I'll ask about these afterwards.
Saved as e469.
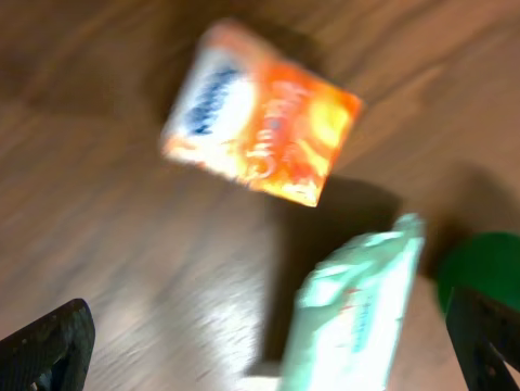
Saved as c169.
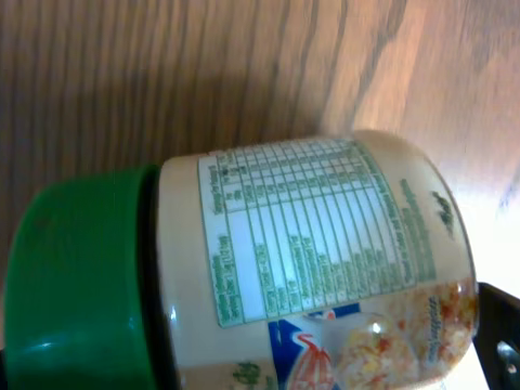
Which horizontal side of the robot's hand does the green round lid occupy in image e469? right
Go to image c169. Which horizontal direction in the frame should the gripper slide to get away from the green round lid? right
